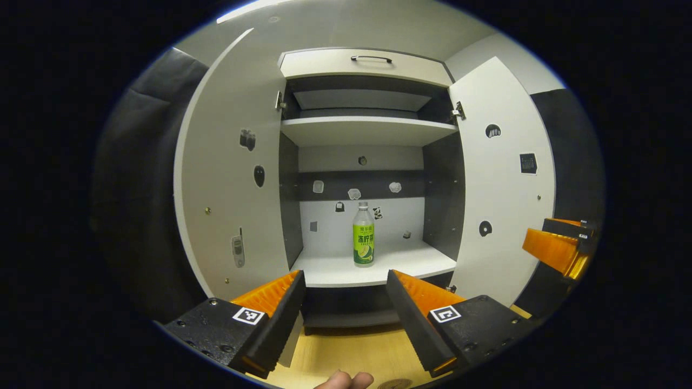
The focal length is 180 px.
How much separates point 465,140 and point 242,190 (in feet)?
1.62

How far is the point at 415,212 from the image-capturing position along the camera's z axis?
64.1cm

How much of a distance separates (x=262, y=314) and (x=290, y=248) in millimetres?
413

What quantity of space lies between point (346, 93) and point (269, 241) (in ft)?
1.75

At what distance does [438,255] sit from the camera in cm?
47.2

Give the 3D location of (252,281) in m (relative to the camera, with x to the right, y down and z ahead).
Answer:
(-0.133, 0.139, 0.196)

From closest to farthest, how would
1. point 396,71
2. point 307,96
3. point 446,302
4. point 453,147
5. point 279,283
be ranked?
1. point 446,302
2. point 279,283
3. point 396,71
4. point 453,147
5. point 307,96

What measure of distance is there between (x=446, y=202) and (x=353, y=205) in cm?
32.6

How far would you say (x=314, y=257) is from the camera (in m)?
0.54

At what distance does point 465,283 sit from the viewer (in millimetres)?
305

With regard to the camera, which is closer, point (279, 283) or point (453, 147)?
point (279, 283)

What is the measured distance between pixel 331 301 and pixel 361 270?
226 millimetres

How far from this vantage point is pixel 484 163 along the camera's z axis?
0.929ft

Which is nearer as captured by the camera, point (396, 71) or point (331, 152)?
point (396, 71)

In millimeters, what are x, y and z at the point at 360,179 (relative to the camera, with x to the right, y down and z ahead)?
(60, -75, 624)

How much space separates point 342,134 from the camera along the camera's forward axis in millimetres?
487

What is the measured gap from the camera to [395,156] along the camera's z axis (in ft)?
2.05

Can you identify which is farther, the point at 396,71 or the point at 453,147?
the point at 453,147

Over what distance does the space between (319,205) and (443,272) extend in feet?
1.57

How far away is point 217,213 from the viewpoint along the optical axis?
0.15m

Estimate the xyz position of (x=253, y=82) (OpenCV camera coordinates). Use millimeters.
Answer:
(-148, -213, 193)

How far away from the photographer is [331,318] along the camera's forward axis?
417mm

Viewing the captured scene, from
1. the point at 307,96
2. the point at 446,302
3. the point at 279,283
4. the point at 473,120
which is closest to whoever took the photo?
the point at 446,302
